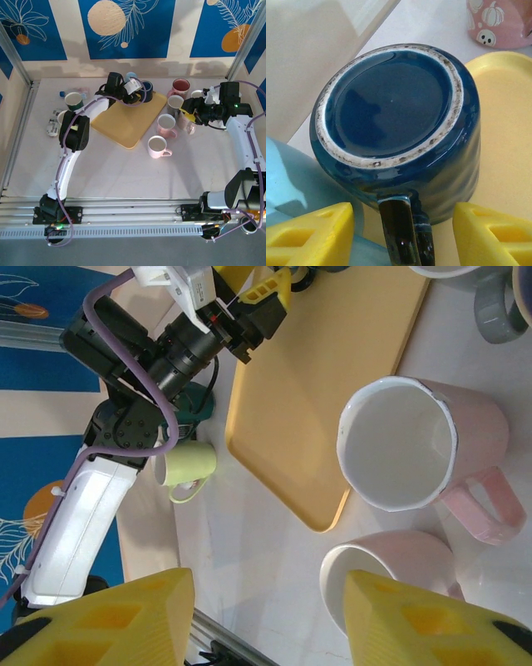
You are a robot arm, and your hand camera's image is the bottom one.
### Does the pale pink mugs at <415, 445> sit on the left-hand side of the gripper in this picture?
No

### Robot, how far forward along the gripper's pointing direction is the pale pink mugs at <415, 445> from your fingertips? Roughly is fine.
0.19 meters

